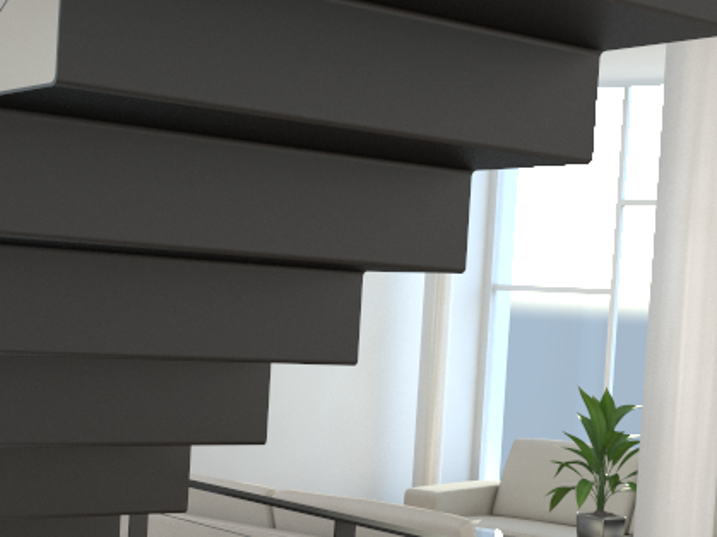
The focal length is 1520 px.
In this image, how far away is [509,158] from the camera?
2.29 m

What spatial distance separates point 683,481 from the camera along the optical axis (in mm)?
2999

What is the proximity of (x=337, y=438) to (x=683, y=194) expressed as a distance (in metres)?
4.88

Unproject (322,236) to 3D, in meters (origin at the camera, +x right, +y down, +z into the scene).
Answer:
(-0.06, -0.05, 2.30)

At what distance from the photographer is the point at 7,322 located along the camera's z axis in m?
2.22

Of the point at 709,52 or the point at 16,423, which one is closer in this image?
the point at 16,423

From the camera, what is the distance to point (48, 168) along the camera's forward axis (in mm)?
1983

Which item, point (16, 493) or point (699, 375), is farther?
point (699, 375)

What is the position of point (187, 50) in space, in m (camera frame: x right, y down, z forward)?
(-0.21, -0.26, 1.83)

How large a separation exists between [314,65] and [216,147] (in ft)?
0.86

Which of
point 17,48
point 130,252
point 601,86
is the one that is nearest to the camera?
point 130,252

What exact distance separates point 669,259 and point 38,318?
4.37 feet

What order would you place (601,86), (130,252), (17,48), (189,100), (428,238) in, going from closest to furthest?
1. (189,100)
2. (130,252)
3. (428,238)
4. (17,48)
5. (601,86)

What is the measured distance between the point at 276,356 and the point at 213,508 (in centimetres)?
204

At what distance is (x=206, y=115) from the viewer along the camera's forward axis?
6.33 feet

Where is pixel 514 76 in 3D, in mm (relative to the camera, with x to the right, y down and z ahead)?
(216, -270, 2207)

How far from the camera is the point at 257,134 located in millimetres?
2116

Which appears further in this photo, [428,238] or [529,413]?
[529,413]

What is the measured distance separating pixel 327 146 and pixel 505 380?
681 cm

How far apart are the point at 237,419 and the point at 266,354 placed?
0.31 m

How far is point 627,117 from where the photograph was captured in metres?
8.61

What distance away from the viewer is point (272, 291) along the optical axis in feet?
8.37

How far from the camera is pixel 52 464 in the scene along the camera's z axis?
111 inches
